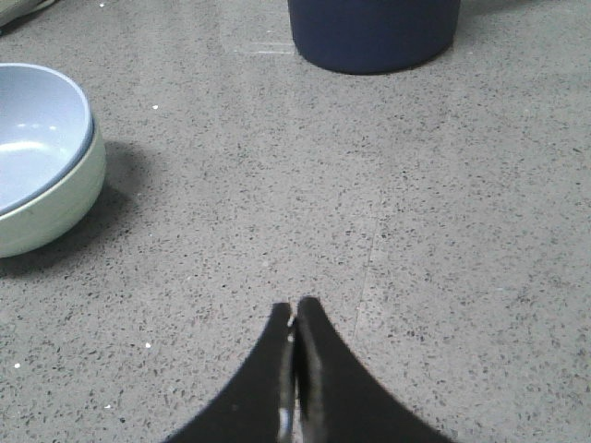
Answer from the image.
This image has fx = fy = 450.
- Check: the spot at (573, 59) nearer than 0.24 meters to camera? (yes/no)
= no
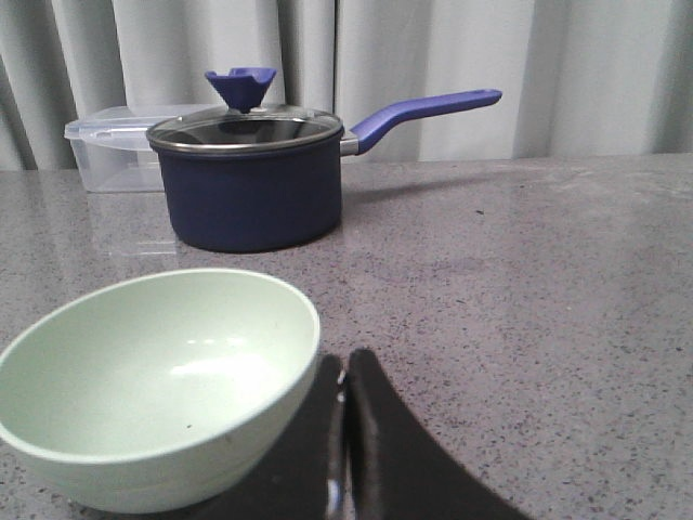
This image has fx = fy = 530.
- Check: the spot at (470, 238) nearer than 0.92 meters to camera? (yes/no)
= yes
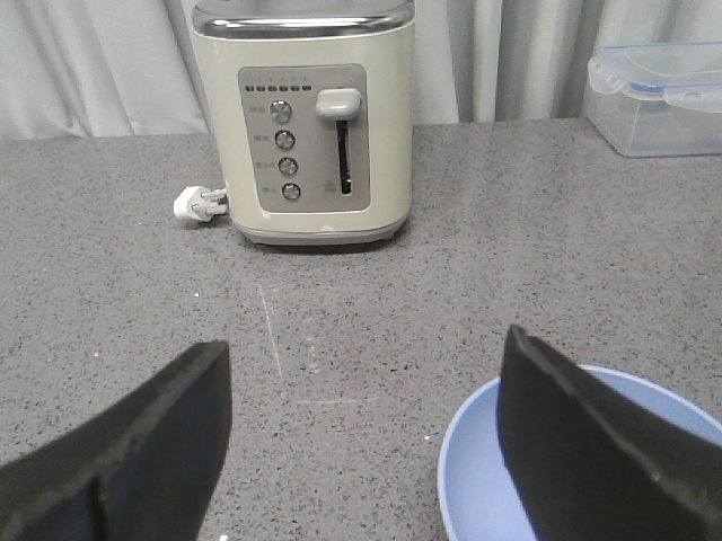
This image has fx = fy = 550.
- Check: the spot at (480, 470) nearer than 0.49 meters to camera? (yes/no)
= yes
